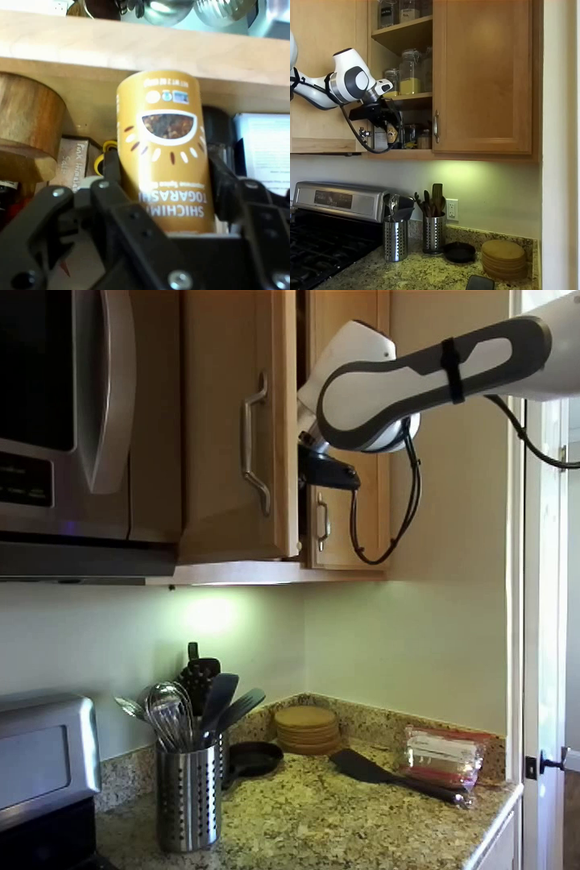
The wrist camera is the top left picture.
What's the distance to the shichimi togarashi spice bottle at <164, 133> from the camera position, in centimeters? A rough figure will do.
14
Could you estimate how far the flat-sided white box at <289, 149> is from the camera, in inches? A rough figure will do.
10
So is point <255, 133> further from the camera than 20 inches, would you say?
No.
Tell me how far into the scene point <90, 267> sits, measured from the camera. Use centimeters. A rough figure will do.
35
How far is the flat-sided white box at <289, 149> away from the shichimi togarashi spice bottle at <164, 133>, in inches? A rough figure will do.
6
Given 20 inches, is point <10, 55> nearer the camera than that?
Yes.
